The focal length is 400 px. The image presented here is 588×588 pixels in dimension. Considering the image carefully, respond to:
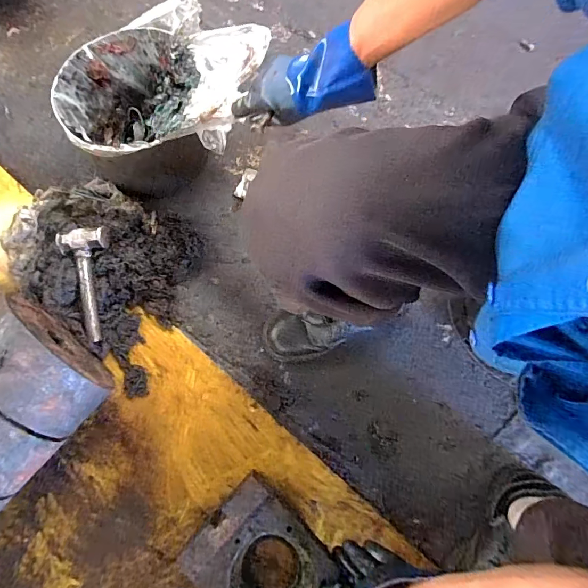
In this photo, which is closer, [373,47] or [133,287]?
[373,47]

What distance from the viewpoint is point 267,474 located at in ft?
2.16

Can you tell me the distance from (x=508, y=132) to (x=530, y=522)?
48.0 centimetres

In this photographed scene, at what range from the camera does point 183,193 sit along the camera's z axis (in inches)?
30.32

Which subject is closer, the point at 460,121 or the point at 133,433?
the point at 133,433

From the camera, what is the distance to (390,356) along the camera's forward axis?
73.4cm

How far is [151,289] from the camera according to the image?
70.8 centimetres

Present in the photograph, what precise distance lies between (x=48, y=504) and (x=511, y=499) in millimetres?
672

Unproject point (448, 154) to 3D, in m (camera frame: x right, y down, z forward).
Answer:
(0.122, -0.115, 0.325)

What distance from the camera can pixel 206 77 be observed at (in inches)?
26.21

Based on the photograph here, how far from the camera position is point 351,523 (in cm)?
64.8

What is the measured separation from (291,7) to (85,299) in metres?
0.88

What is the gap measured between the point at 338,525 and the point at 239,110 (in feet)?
2.08

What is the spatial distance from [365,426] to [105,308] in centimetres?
49.4

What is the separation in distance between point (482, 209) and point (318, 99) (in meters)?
0.29

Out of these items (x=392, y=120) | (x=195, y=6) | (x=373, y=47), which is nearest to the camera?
(x=373, y=47)

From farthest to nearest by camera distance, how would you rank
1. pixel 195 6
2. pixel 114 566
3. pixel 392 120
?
pixel 392 120, pixel 195 6, pixel 114 566

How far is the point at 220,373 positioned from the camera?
0.70 metres

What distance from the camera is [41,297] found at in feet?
2.21

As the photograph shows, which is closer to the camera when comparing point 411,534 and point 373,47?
point 373,47

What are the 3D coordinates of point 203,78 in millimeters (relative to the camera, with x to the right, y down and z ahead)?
(-167, -394, 665)

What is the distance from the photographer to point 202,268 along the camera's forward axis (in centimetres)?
75.2

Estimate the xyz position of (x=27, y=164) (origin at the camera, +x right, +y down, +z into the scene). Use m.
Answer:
(-0.574, -0.280, 0.768)
